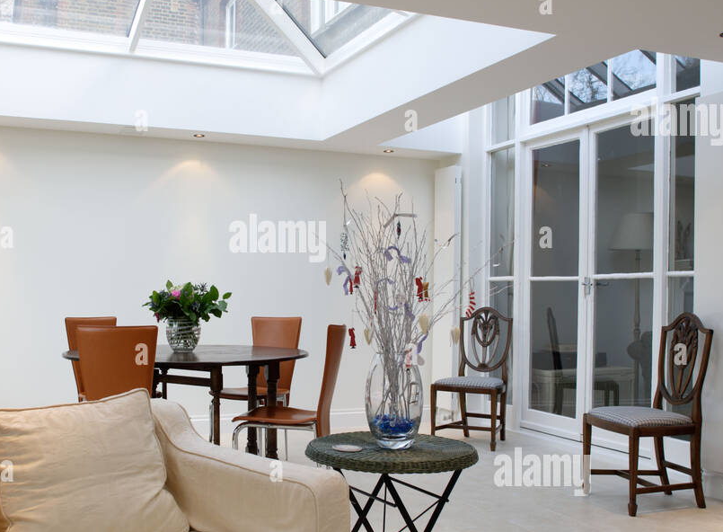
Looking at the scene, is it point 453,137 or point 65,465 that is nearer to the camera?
point 65,465

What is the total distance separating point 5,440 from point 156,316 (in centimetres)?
275

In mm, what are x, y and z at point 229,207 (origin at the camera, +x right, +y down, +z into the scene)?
(-1168, -519, 6716)

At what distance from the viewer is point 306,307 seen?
708cm

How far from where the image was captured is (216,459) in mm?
2268

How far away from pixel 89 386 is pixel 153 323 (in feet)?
9.04

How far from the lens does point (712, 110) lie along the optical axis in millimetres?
4741

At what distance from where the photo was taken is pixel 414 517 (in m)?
3.96

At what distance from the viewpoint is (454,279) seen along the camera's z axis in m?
7.32

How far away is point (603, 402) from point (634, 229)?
128 centimetres

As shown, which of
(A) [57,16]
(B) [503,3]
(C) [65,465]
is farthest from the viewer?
(A) [57,16]

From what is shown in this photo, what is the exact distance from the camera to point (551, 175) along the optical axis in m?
6.52

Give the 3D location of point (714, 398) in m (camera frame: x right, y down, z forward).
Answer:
(2.00, 0.76, 4.63)

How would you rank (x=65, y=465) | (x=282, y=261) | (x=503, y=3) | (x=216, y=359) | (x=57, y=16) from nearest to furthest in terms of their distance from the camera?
1. (x=65, y=465)
2. (x=503, y=3)
3. (x=216, y=359)
4. (x=57, y=16)
5. (x=282, y=261)

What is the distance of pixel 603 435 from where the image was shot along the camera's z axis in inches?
228

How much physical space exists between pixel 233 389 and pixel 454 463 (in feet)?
10.2

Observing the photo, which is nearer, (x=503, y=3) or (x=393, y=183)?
(x=503, y=3)

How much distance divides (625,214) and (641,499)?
2074 millimetres

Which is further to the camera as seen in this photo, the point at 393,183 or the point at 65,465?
the point at 393,183

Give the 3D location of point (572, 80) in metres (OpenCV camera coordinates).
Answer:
(1.64, -1.46, 6.32)

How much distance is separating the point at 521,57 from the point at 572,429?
312cm

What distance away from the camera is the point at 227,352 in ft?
15.2

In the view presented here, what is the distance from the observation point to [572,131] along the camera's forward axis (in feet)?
20.7
